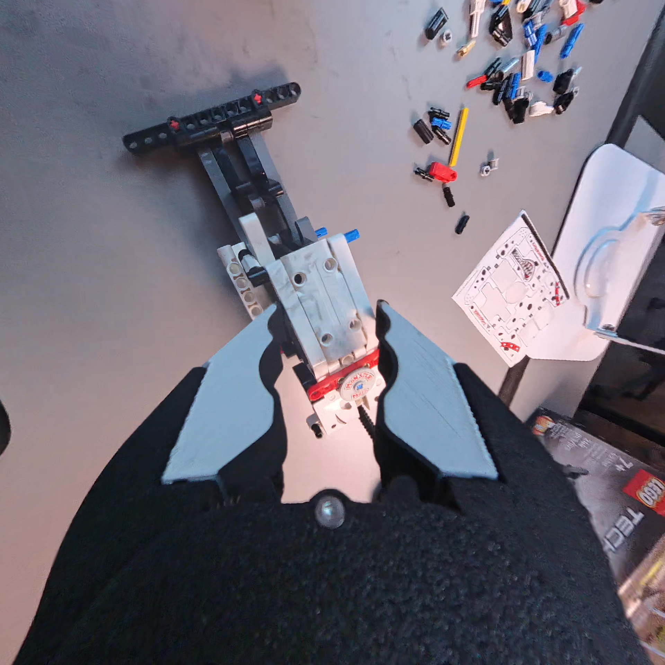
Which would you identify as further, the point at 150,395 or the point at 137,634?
the point at 150,395

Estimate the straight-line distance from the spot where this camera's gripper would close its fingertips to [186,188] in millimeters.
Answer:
117

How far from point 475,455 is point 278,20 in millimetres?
241

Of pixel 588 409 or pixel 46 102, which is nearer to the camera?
pixel 46 102

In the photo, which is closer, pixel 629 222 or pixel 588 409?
pixel 629 222

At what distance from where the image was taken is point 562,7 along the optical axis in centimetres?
21.8

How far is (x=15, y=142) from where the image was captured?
0.461ft

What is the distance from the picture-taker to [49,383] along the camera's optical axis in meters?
0.18

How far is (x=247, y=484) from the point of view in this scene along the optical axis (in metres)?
0.07

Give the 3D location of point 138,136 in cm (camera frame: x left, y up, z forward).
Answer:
(10.3, 10.5, 14.9)

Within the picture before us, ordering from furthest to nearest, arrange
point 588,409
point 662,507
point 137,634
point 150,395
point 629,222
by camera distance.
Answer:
point 588,409 > point 629,222 > point 662,507 > point 150,395 > point 137,634

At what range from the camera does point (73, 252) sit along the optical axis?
161 millimetres

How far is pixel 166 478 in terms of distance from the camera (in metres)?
0.06

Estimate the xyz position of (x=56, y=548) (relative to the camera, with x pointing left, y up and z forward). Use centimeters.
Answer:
(20.5, -16.1, 20.8)

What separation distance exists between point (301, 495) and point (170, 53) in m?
0.34

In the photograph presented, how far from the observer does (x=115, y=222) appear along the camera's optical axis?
164mm

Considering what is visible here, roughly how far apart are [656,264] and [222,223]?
2380 millimetres

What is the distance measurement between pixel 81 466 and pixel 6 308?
4.51 inches

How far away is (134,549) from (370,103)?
0.824 ft

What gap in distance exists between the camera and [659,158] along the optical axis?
311mm

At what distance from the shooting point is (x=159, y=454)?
6.5cm

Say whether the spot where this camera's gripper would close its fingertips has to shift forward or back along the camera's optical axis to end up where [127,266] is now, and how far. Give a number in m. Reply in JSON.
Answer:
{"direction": "forward", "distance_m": 0.020}

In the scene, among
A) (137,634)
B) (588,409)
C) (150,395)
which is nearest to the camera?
(137,634)

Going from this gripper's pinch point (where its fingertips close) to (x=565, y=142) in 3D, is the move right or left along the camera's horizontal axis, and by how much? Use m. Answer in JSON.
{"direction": "right", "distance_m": 0.217}

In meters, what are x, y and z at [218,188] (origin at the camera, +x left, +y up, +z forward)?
(0.068, 0.085, 0.166)

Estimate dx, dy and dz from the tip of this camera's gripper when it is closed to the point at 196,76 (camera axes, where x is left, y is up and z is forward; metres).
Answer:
(0.077, 0.130, 0.005)

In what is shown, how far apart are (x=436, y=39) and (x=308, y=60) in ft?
0.32
